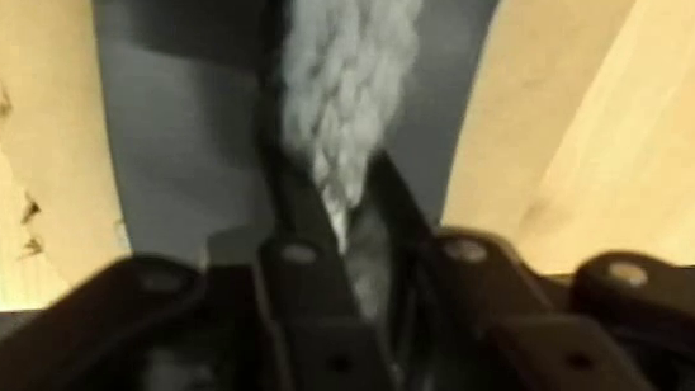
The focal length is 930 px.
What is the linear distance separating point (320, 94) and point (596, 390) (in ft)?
0.239

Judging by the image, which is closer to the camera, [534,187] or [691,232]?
[534,187]

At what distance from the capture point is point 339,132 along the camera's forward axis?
0.524ft

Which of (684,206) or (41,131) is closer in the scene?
(41,131)

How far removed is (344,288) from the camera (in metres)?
0.120

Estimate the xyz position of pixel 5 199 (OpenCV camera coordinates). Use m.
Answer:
(-0.106, 0.001, 0.277)

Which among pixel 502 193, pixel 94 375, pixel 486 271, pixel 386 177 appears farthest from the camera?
pixel 502 193

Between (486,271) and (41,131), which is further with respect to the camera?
(41,131)

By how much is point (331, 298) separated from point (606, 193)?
9.95 inches

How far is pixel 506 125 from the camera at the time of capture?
0.695 feet

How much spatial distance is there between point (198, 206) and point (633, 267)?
0.264 feet

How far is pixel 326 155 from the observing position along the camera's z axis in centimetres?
16.4

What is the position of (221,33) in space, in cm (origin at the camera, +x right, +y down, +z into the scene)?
(-2.0, -2.5, 14.3)

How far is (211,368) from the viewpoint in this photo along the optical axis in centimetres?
12.0

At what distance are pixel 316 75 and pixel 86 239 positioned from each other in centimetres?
8.5

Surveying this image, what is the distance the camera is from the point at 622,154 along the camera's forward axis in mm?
335

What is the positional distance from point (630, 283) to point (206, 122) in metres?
0.072

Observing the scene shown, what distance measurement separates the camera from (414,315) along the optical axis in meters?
0.137

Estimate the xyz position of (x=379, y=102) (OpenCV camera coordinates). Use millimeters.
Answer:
(5, -16, 160)

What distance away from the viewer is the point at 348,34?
0.150 metres

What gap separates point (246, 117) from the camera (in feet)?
0.524

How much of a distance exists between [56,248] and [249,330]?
0.107 metres

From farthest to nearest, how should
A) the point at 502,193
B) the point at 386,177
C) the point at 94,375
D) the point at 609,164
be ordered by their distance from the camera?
the point at 609,164, the point at 502,193, the point at 386,177, the point at 94,375
